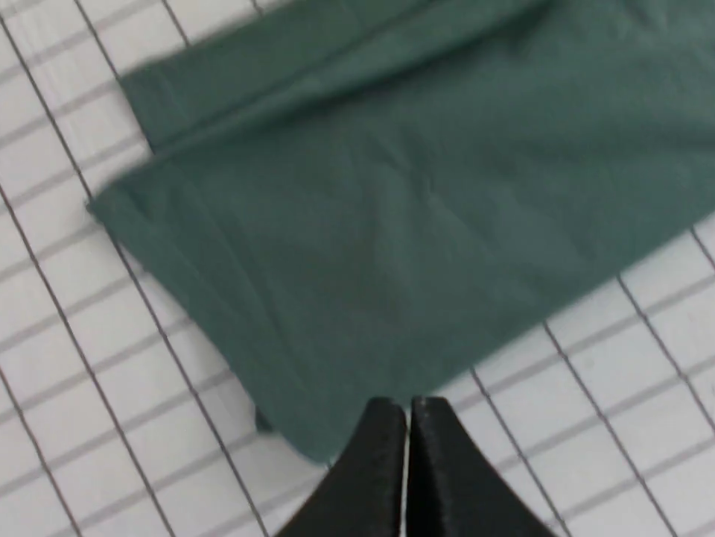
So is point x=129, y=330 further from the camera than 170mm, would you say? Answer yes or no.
yes
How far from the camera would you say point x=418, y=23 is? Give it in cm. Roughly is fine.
39cm
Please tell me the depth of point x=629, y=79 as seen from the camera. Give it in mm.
369mm
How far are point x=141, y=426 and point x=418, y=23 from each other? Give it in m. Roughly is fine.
0.28m
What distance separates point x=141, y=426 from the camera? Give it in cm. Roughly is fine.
39cm
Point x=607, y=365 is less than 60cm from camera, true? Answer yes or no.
yes
